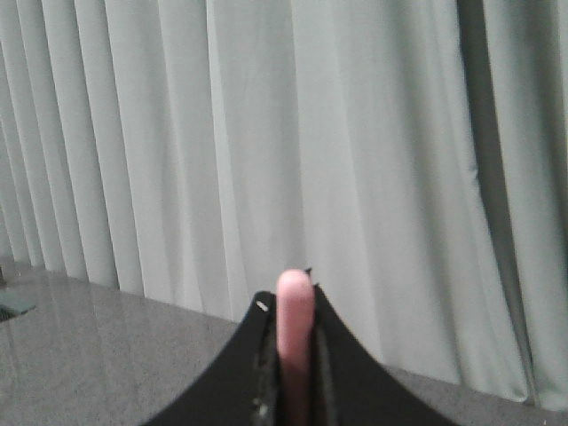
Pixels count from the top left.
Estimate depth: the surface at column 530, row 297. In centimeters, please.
approximately 53.1 centimeters
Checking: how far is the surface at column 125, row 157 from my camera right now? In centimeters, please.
approximately 100.0 centimeters
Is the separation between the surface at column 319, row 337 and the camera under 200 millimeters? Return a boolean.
true
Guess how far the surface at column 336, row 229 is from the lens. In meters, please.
approximately 0.704 meters
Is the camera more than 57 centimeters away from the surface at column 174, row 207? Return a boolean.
true
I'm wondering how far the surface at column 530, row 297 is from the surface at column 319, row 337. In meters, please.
approximately 0.539 meters
